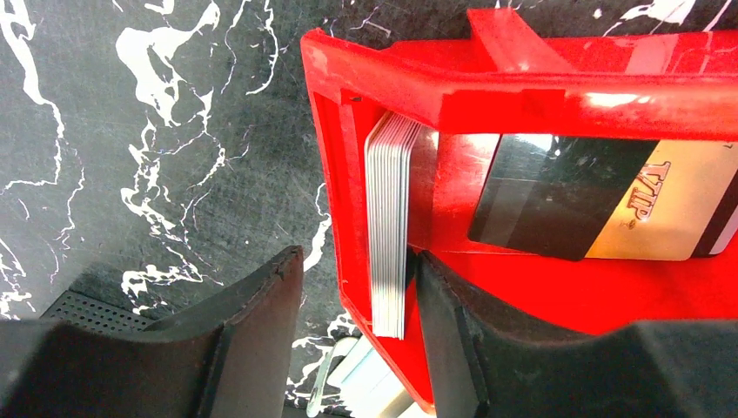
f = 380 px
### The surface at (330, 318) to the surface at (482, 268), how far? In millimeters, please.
105 mm

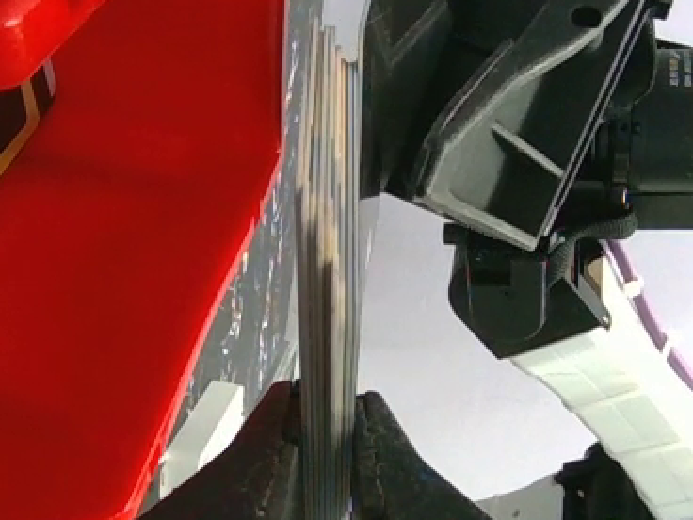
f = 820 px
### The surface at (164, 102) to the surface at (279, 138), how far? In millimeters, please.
37 mm

